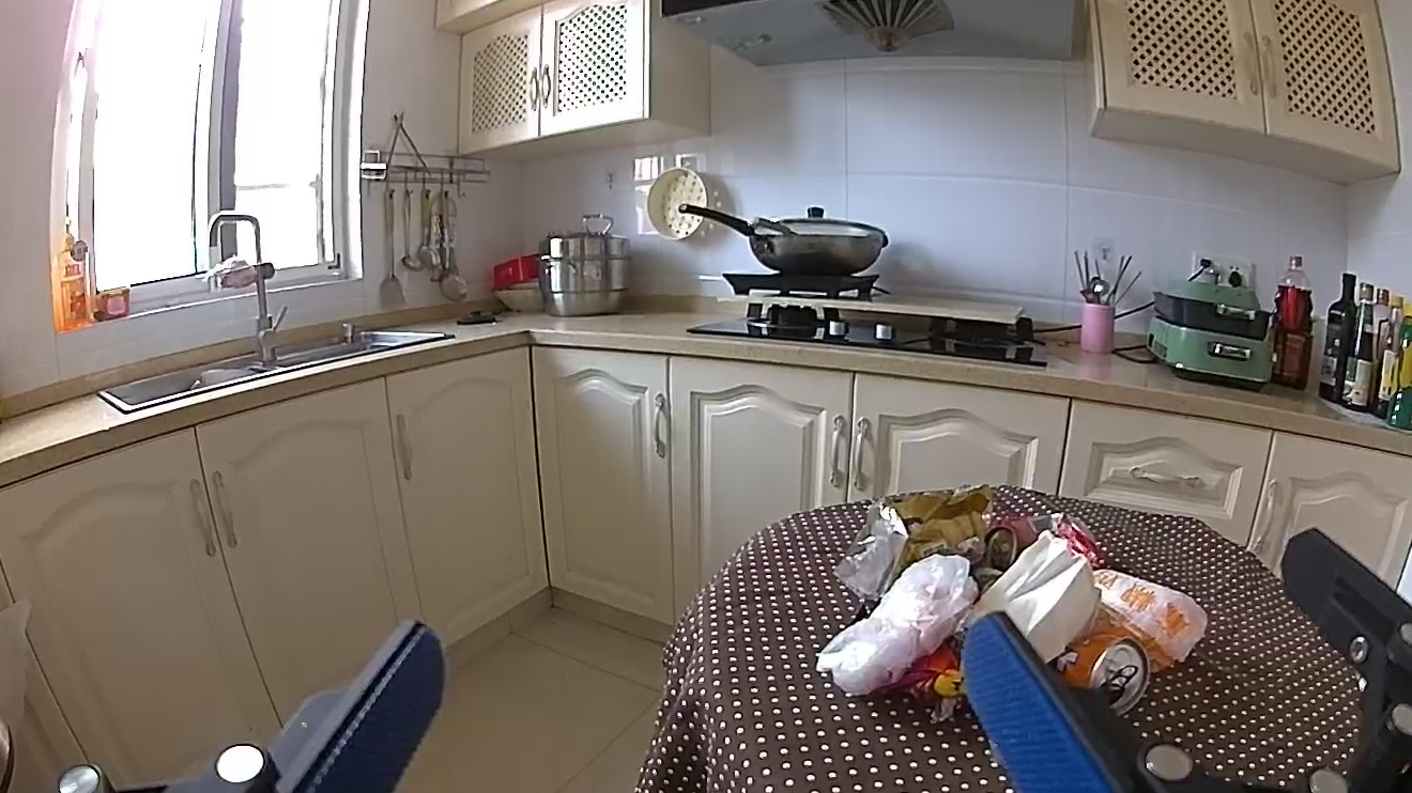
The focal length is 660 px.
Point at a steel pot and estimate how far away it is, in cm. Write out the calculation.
Pixel: (585, 268)
Endpoints: (540, 265), (629, 265)
Span in the image = 629 - 540 = 89 px
Actual span ≈ 26.3 cm
Depth = focal length · actual span / span in the image = 660 · 26.3 / 89 = 195.0 cm
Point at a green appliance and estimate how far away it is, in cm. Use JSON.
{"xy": [1209, 331], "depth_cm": 95.1}
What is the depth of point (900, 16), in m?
1.23
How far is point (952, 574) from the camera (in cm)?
38.8
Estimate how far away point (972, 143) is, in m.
1.47
